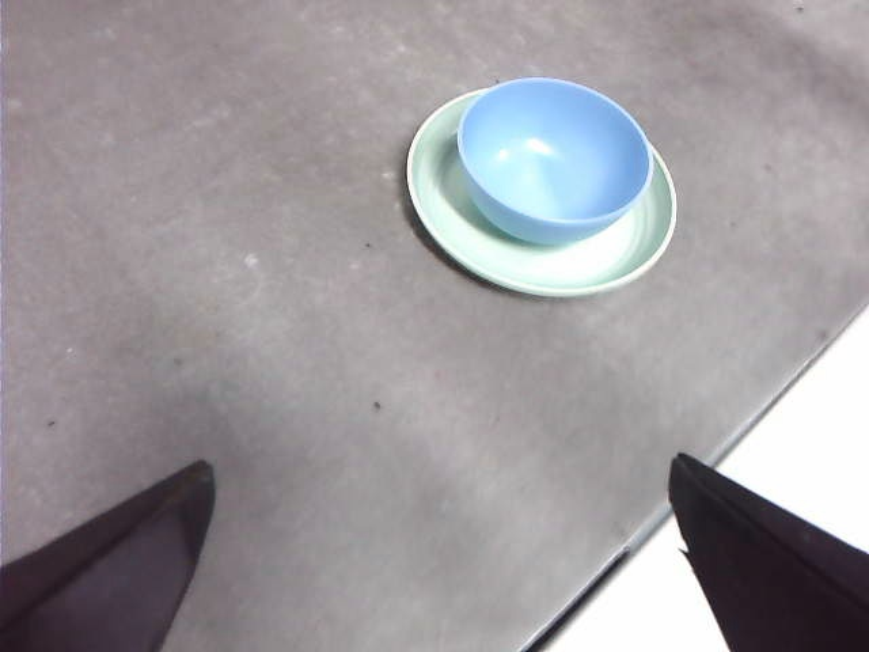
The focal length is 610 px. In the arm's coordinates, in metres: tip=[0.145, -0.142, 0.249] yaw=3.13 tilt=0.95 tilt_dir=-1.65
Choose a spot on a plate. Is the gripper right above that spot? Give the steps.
Plate: pixel (599, 264)
Going straight down, the gripper lands at: (407, 638)
Error right in the image ≈ 0.132 m
Error up in the image ≈ 0.242 m
Image right, in the arm's axes = (cos(yaw), sin(yaw)) = (cos(3.13), sin(3.13)) = (-1.000, 0.012)
Image up, in the arm's axes = (-sin(yaw), cos(yaw)) = (-0.012, -1.000)
Move = error right * image right + error up * image up = 0.132 * (-1.000, 0.012) + 0.242 * (-0.012, -1.000) = (-0.135, -0.240) m
New position = tip + move = (0.145, -0.142) + (-0.135, -0.240) = (0.010, -0.382) m
Distance to move = sqrt((-0.135)^2 + (-0.240)^2) = 0.275 m
Lined up (within 0.02 m)? 0.275 >= 0.02, so no
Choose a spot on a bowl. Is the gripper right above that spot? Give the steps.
Bowl: pixel (553, 158)
Going straight down, the gripper lands at: (407, 638)
Error right in the image ≈ 0.105 m
Error up in the image ≈ 0.337 m
Image right, in the arm's axes = (cos(yaw), sin(yaw)) = (cos(3.13), sin(3.13)) = (-1.000, 0.012)
Image up, in the arm's axes = (-sin(yaw), cos(yaw)) = (-0.012, -1.000)
Move = error right * image right + error up * image up = 0.105 * (-1.000, 0.012) + 0.337 * (-0.012, -1.000) = (-0.109, -0.336) m
New position = tip + move = (0.145, -0.142) + (-0.109, -0.336) = (0.036, -0.478) m
Distance to move = sqrt((-0.109)^2 + (-0.336)^2) = 0.353 m
Lined up (within 0.02 m)? 0.353 >= 0.02, so no
